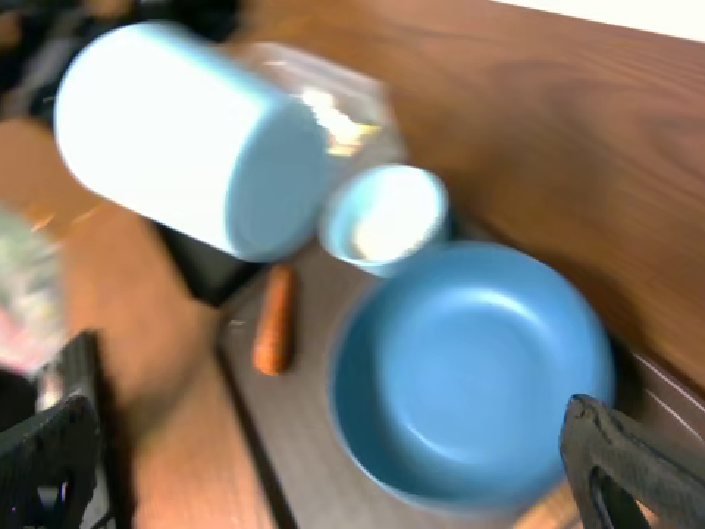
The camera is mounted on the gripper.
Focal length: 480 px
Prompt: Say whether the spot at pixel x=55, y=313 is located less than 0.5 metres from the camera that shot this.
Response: no

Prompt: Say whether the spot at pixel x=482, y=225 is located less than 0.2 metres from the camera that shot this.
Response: no

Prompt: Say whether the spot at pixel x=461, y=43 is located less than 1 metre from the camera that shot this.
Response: yes

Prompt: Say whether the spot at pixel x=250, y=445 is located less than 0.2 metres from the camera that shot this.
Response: no

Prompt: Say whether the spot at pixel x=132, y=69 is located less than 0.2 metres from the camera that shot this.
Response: yes

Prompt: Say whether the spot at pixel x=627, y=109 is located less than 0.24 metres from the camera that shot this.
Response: no

